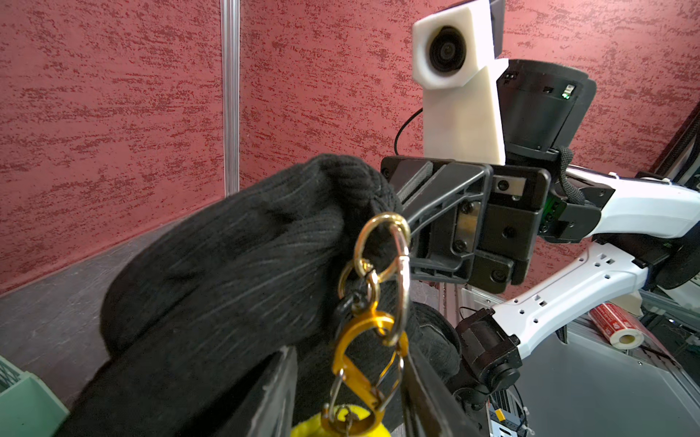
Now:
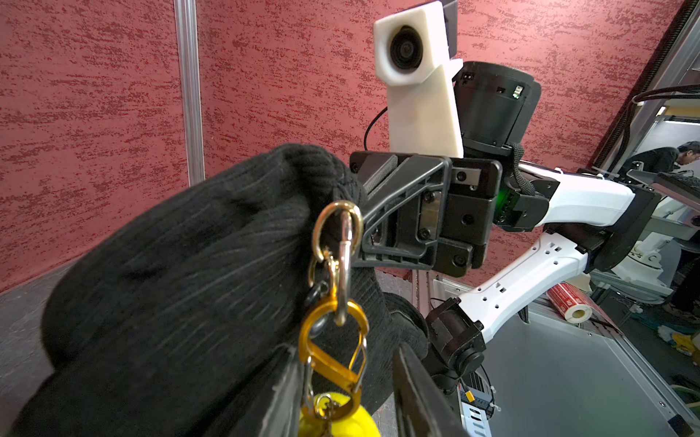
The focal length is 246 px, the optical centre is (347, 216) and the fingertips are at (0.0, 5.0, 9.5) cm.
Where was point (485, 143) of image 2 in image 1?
[528, 147]
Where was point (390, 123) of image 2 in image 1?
[425, 125]
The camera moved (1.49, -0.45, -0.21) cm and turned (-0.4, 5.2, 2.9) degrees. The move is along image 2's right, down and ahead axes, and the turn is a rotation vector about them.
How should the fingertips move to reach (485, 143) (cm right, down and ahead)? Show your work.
Same point in image 1: (528, 147)
Lens distortion: small
With the camera's turn undone = (528, 147) rotated by (0.4, -5.2, -2.9) degrees = (493, 141)
Parallax in x = 493 - 485 = 8 px, too small to triangulate
Depth: about 20.7 cm
Right of the camera: about 11.6 cm
Down from the camera: about -5.8 cm
From the fingertips = (right, down, depth) - fingertips = (11.6, -5.8, 20.7) - (0.0, 5.0, 9.5) = (11.6, -10.8, 11.2) cm
Between the fingers? no
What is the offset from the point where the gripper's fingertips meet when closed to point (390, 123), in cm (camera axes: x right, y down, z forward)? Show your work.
Same point in image 1: (425, 125)
Lens distortion: small
With the camera's turn undone = (425, 125) rotated by (0.4, -5.2, -2.9) degrees = (397, 122)
Parallax in x = 397 - 390 = 7 px, too small to triangulate
Depth: about 16.9 cm
Right of the camera: about 3.0 cm
Down from the camera: about -6.0 cm
From the fingertips = (right, down, depth) - fingertips = (3.0, -6.0, 16.9) - (0.0, 5.0, 9.5) = (3.0, -11.0, 7.4) cm
Between the fingers? no
